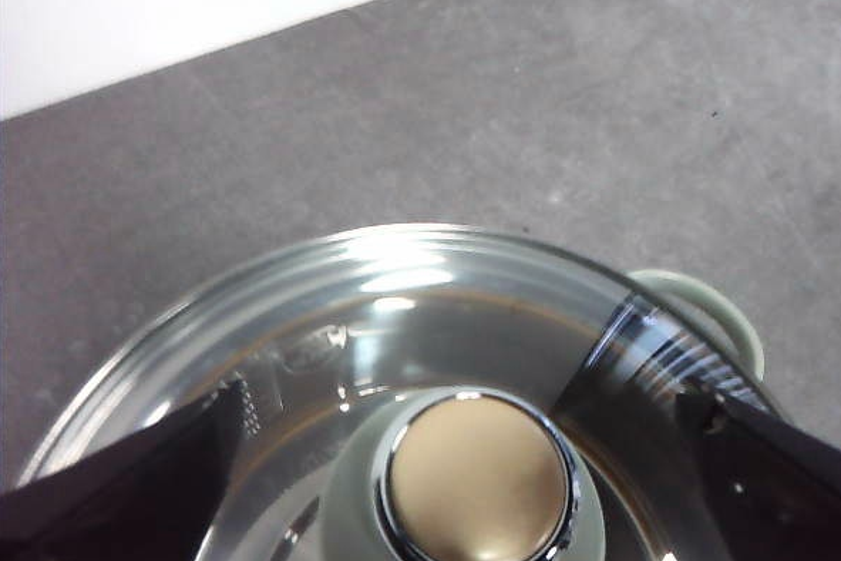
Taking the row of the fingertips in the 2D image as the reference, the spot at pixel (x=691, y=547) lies below it.
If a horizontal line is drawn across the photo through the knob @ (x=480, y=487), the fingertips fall above it.
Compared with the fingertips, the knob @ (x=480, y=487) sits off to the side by 4 millimetres to the right.
